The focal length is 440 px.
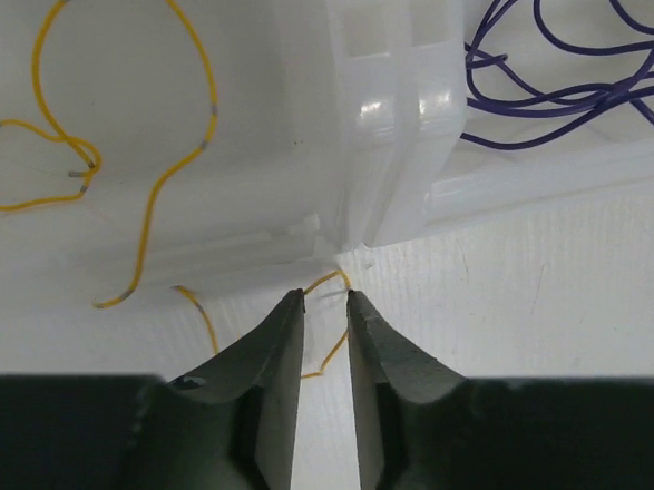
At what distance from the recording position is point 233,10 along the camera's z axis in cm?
12.7

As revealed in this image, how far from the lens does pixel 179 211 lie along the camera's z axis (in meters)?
0.147

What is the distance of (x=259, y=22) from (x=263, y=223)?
6.3 cm

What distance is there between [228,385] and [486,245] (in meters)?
0.131

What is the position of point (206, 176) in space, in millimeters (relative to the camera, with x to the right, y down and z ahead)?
(-39, -22, 144)

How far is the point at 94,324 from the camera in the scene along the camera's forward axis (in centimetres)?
15.7

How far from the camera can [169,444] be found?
0.033 metres

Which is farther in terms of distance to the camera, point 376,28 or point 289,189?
point 289,189

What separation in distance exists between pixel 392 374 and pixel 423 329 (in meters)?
0.110

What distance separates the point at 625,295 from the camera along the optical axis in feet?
0.640

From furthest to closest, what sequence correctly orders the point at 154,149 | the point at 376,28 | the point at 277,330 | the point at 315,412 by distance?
the point at 315,412, the point at 154,149, the point at 277,330, the point at 376,28

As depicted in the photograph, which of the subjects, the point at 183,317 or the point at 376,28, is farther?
the point at 183,317

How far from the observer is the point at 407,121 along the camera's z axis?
0.071m

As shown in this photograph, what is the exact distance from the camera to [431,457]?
37 millimetres

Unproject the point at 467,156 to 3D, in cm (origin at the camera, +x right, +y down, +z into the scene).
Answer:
(4.8, -3.0, 15.0)

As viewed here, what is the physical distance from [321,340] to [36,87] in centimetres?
12.7

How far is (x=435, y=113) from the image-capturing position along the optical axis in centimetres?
7.1

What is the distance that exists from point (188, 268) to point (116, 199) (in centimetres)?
3.3

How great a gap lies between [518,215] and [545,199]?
1.2 cm

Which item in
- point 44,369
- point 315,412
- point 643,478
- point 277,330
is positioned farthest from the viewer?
point 315,412

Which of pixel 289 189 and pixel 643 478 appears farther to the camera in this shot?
pixel 289 189

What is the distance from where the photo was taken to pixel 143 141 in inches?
5.37

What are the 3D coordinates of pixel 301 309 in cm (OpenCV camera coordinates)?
(-0.7, 1.9, 12.8)
